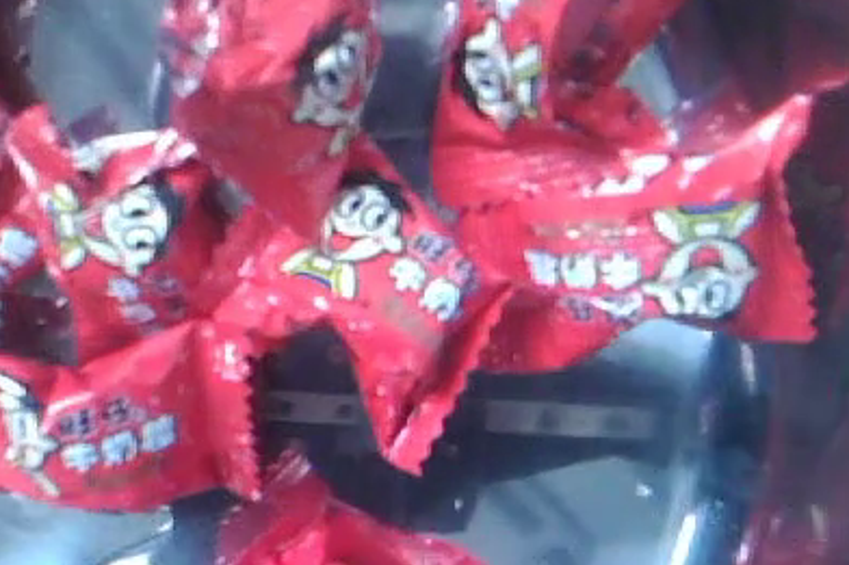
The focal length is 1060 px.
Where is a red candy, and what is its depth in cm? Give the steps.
Position in the image: (269, 42)
Edges: (174, 90), (367, 94)
Size in pixels = sqrt((367 - 174)**2 + (94 - 90)**2) = 193 px
Actual size ~ 2.1 cm
Depth = focal length * actual size / size in pixels = 1060 * 2.1 / 193 = 11.5 cm
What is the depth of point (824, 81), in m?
0.113
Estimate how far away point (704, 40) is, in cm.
12.1
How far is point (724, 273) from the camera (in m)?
0.120
